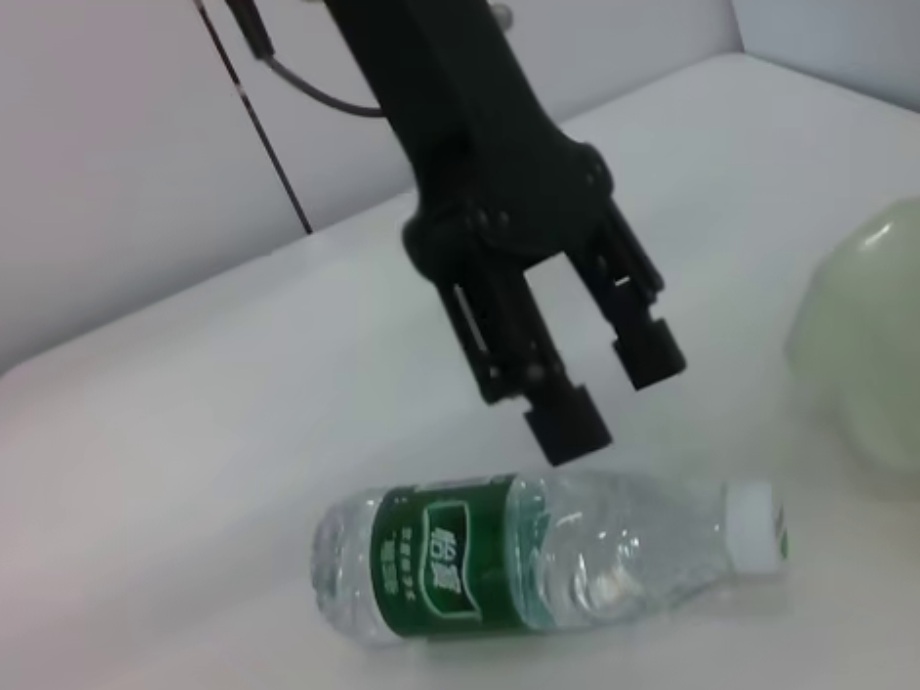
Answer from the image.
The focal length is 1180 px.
1. Before I do anything, I need to know how wide the white cap near <754, 530> is. Use cm. Number only.
2.1
2. Estimate how far from the lens the pale green fruit plate near <911, 311> is. Use cm. Number only.
52.0
3. How broad is the bottle near <542, 554>? Use cm. Number only.
5.8
